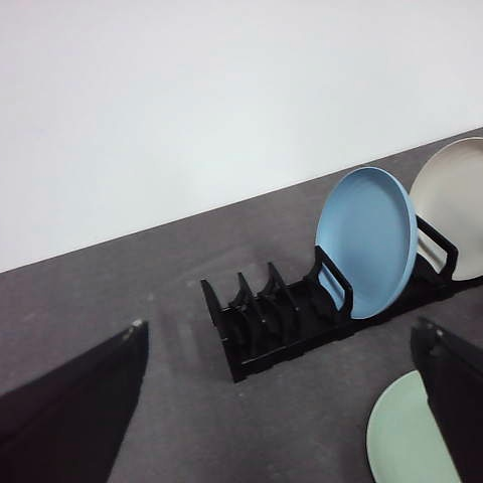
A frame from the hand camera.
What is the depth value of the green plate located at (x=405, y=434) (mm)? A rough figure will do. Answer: roughly 493 mm
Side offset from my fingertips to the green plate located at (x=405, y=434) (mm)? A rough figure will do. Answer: right by 133 mm
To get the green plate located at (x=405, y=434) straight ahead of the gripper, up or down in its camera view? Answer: down
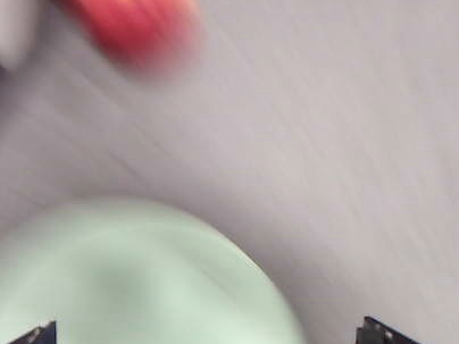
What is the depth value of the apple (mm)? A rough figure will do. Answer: roughly 307 mm
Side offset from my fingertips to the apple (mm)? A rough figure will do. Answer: left by 49 mm
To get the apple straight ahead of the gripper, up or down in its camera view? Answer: up
